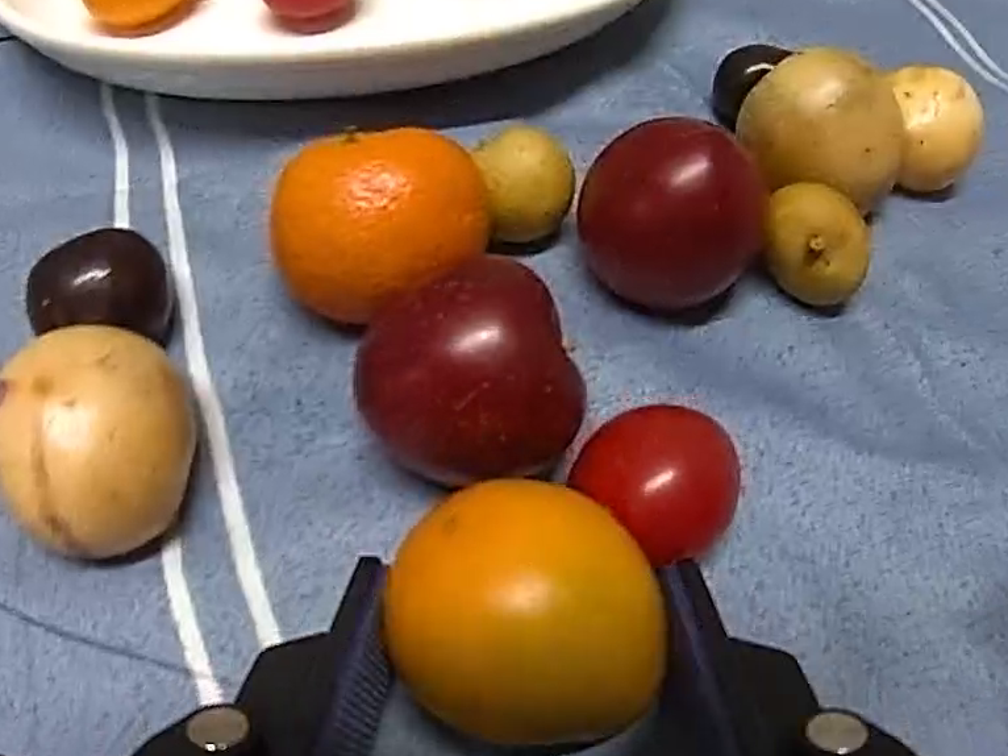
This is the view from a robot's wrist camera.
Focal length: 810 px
[request] I need the width of the orange-yellow tomato at pixel column 527, row 626. Tell me briefly.
[reply] The orange-yellow tomato at pixel column 527, row 626: about 3.8 centimetres.
[request] What's the range from the camera to the orange-yellow tomato at pixel column 527, row 626? Answer in a sentence.
[reply] The depth is 9.8 centimetres.
